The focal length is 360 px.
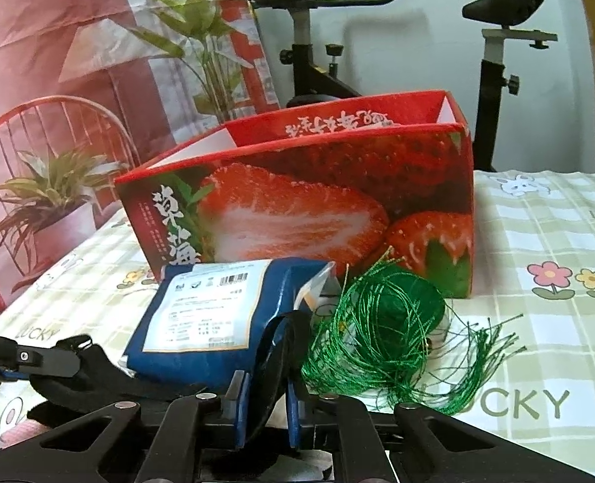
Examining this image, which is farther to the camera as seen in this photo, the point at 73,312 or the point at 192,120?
the point at 192,120

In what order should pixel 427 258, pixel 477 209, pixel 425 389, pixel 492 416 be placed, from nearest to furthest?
pixel 492 416, pixel 425 389, pixel 427 258, pixel 477 209

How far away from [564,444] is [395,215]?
179 millimetres

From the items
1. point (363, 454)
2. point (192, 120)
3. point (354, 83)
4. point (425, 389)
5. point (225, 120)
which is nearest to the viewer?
point (363, 454)

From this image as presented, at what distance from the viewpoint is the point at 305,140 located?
244mm

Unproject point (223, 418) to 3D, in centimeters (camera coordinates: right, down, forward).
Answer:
(-1.9, 4.5, 8.6)

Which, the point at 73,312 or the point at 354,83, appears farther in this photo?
the point at 354,83

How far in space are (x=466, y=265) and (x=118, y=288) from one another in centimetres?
37.5

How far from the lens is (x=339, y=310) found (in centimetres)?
22.2

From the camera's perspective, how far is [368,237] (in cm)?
26.2

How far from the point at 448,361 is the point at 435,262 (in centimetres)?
7.3

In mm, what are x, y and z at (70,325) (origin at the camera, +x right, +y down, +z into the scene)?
(-257, 89, 356)

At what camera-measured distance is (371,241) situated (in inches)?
10.35

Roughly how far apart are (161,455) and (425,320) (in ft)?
0.566

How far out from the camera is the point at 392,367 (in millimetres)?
201

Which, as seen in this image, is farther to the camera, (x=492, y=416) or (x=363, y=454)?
(x=492, y=416)

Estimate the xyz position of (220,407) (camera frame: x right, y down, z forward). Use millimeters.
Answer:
(-21, 45, 92)

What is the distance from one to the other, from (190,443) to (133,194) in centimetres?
30.0

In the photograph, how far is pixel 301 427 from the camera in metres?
0.086

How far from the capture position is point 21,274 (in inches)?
22.51

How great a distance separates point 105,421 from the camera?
0.235 feet

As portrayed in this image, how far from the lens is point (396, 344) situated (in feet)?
0.649

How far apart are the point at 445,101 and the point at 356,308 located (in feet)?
0.923
